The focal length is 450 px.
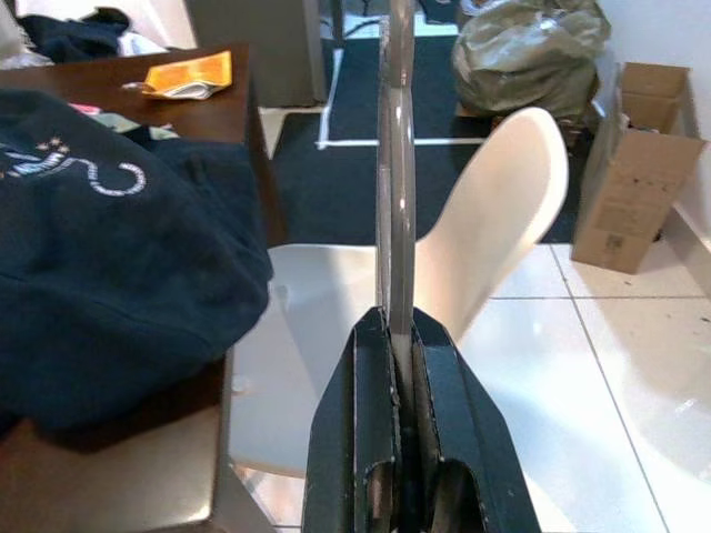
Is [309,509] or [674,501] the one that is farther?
[674,501]

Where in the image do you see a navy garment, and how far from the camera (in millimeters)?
(112, 255), 273 millimeters

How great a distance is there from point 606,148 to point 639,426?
2.286ft

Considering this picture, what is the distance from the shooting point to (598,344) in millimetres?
1101

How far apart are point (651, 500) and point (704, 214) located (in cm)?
75.6

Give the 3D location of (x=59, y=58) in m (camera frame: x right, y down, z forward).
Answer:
(-0.640, -0.438, 0.967)

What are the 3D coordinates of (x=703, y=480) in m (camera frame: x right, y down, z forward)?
(0.687, 0.433, 0.879)

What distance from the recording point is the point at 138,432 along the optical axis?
256 millimetres

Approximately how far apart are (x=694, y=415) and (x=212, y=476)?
111.4 cm

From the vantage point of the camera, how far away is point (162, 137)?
503 millimetres

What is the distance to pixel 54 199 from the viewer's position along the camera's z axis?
0.28 m

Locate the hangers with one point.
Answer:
(394, 167)

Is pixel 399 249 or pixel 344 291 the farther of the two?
pixel 344 291

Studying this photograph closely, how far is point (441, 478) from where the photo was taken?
6.6 centimetres

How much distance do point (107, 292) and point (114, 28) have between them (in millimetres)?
989

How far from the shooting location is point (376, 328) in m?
0.09

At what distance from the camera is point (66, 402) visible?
242 millimetres

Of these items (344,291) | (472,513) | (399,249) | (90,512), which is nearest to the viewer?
(472,513)

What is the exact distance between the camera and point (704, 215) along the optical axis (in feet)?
3.87
